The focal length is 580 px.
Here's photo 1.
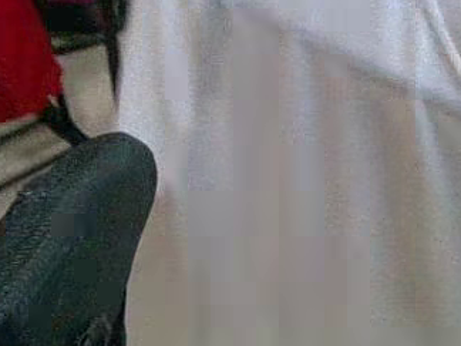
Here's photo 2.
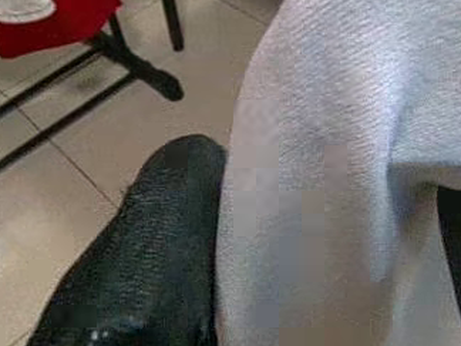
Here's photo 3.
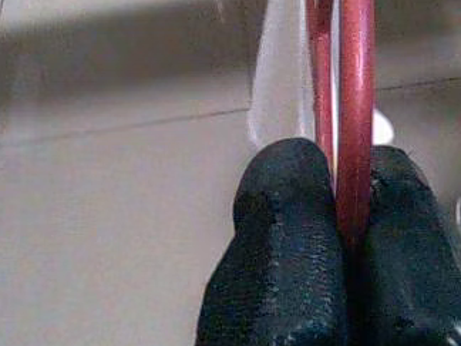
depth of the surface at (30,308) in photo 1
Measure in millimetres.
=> Around 63 mm
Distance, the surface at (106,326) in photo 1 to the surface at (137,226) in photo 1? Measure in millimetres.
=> Around 20 mm
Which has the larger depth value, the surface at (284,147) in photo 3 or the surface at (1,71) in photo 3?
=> The surface at (1,71) in photo 3
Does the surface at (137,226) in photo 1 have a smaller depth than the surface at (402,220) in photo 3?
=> No
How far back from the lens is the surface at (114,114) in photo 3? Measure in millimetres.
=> Around 1054 mm
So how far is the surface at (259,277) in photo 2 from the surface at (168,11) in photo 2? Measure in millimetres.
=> Around 1065 mm
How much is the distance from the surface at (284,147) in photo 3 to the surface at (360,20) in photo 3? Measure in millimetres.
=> Around 24 mm
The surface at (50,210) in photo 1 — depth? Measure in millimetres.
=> Around 73 mm
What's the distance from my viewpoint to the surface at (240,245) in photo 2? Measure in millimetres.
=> Around 83 mm
